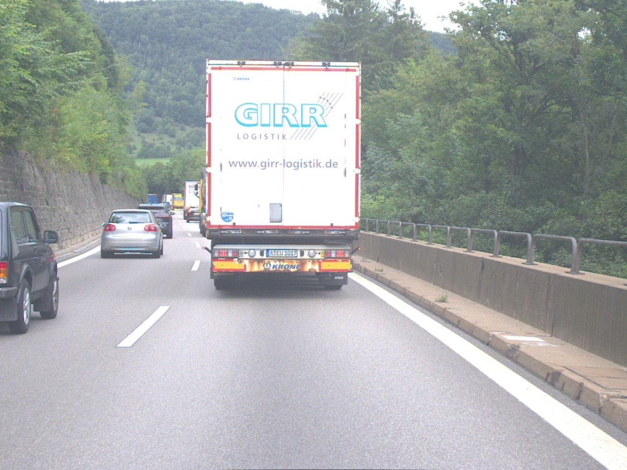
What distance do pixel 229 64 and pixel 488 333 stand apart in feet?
24.8

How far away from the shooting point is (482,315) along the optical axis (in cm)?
1772

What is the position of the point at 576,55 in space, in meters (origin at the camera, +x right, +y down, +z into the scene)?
(7.19, -4.86, 36.61)

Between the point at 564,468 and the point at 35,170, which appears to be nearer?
the point at 564,468

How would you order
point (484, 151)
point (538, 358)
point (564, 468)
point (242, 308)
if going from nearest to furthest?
point (564, 468), point (538, 358), point (242, 308), point (484, 151)

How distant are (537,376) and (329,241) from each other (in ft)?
34.8

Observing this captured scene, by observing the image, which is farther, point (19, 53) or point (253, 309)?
point (19, 53)

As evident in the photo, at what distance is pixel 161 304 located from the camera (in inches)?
836

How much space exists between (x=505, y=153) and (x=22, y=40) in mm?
16586

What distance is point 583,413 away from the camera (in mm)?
10345

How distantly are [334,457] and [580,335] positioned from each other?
20.4ft

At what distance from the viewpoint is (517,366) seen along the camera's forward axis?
13.2 metres

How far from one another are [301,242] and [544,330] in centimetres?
987

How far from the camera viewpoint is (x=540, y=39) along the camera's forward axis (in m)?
38.6

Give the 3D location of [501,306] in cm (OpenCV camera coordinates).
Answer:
(265, 101, 1893)

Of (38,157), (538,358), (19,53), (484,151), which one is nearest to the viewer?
(538,358)

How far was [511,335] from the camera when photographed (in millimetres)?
15156

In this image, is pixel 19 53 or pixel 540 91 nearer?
pixel 19 53

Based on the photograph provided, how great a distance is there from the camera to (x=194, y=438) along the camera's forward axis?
9.05 meters

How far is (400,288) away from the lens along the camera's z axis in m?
25.8

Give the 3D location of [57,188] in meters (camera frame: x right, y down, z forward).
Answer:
(-8.48, -1.52, 44.51)

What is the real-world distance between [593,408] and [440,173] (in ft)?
155

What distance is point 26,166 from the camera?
3830 cm
